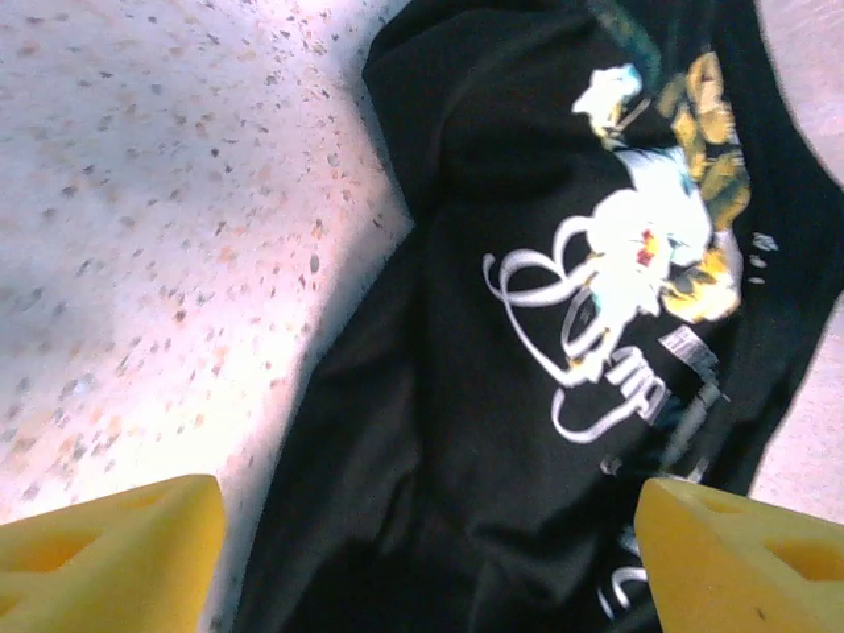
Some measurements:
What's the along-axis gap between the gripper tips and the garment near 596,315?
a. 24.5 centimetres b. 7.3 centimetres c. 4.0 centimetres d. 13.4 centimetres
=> b.
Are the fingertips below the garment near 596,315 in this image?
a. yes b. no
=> a.
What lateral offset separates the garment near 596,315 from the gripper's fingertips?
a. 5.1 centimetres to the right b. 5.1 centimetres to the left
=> a.
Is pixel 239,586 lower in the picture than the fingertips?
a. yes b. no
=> a.
